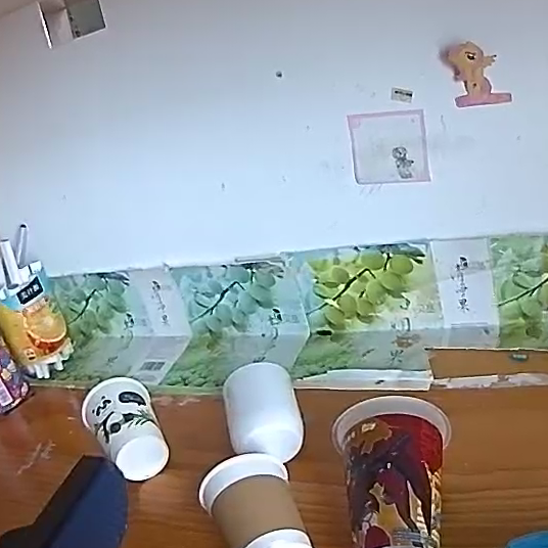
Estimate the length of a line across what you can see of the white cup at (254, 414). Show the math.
Real span ≈ 6.3 cm
Edge pixels: (227, 420), (297, 406)
Span in pixels = √((297 − 227)² + (420 − 406)²) = 71 px
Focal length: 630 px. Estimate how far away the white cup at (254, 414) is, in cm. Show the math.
Depth = focal length × real span / span in pixels = 630 × 6.3 / 71 = 55.9 cm
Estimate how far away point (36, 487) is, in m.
0.57
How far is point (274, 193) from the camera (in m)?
0.64
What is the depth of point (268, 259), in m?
0.68
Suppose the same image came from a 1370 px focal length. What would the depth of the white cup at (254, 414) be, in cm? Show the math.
Depth = focal length × real span / span in pixels = 1370 × 6.3 / 71 = 121.6 cm
